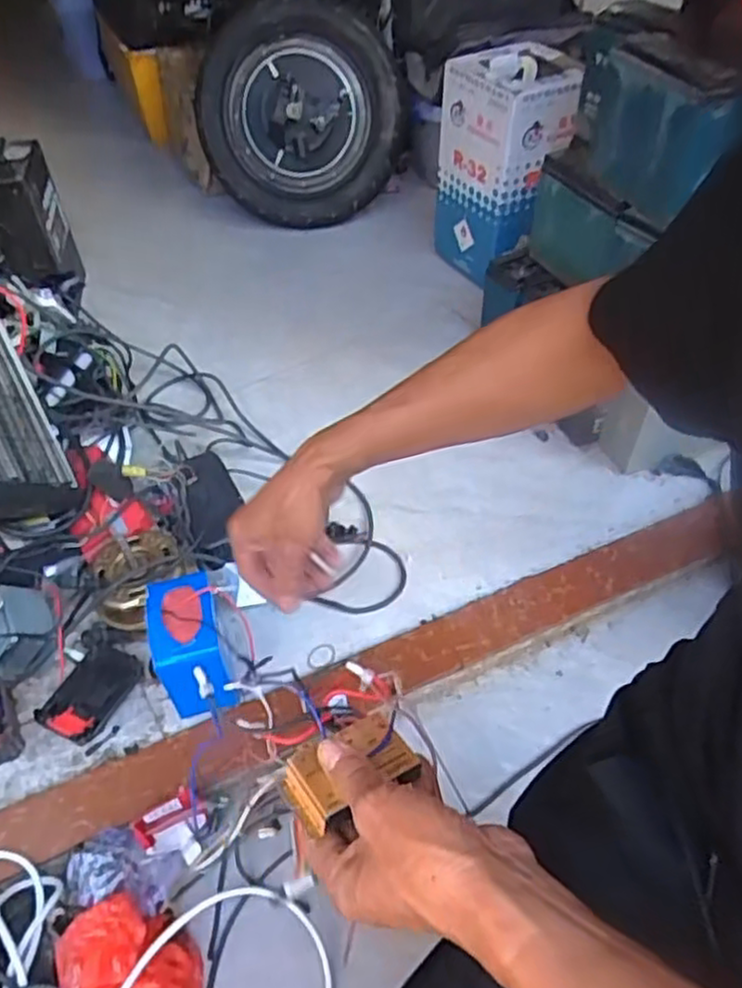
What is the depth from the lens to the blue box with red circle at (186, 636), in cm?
80.4
